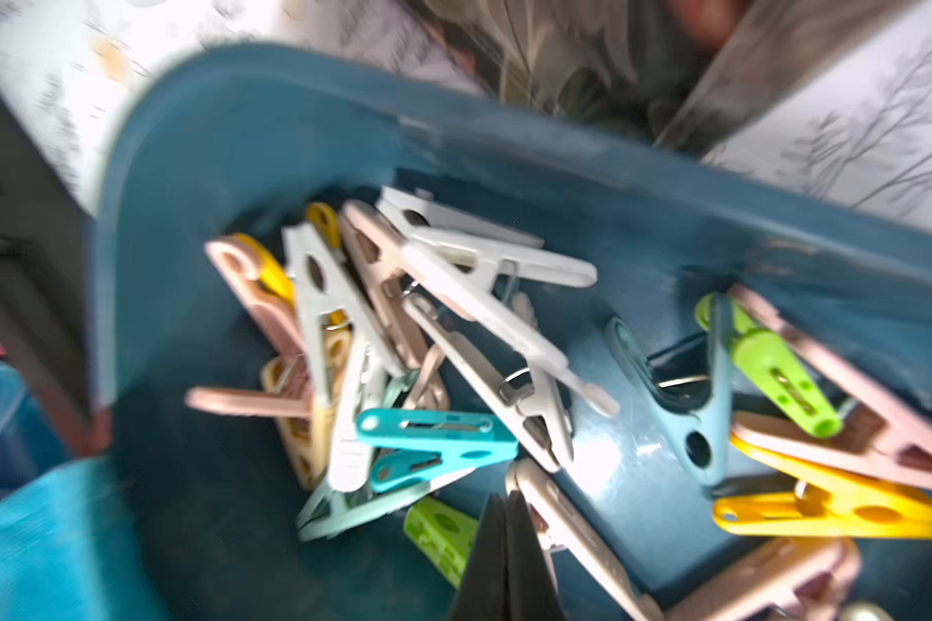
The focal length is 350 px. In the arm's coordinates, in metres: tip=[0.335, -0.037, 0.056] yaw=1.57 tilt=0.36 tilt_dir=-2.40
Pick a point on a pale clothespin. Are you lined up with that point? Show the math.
Pale clothespin: pixel (891, 445)
Spot straight below the gripper: (521, 458)
Gap right in the image ~ 0.097 m
Gap up in the image ~ 0.021 m
Image right, in the arm's axes = (cos(yaw), sin(yaw)) = (cos(1.57), sin(1.57)) = (0.001, 1.000)
Image up, in the arm's axes = (-sin(yaw), cos(yaw)) = (-1.000, 0.001)
Move = gap right * image right + gap up * image up = 0.097 * (0.001, 1.000) + 0.021 * (-1.000, 0.001) = (-0.021, 0.097) m
Goal = tip + move = (0.335, -0.037) + (-0.021, 0.097) = (0.314, 0.060) m
Distance to move = sqrt((-0.021)**2 + 0.097**2) = 0.099 m
Lined up (within 0.02 m)? 0.099 >= 0.02, so no
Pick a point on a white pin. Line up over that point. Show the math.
White pin: pixel (570, 532)
Spot straight below the gripper: (521, 458)
Gap right in the image ~ 0.017 m
Gap up in the image ~ -0.024 m
Image right, in the arm's axes = (cos(yaw), sin(yaw)) = (cos(1.57), sin(1.57)) = (0.001, 1.000)
Image up, in the arm's axes = (-sin(yaw), cos(yaw)) = (-1.000, 0.001)
Move = gap right * image right + gap up * image up = 0.017 * (0.001, 1.000) + (-0.024) * (-1.000, 0.001) = (0.024, 0.017) m
Goal = tip + move = (0.335, -0.037) + (0.024, 0.017) = (0.359, -0.020) m
Distance to move = sqrt(0.024**2 + 0.017**2) = 0.029 m
Lined up before moving (within 0.02 m)? 0.029 >= 0.02, so no
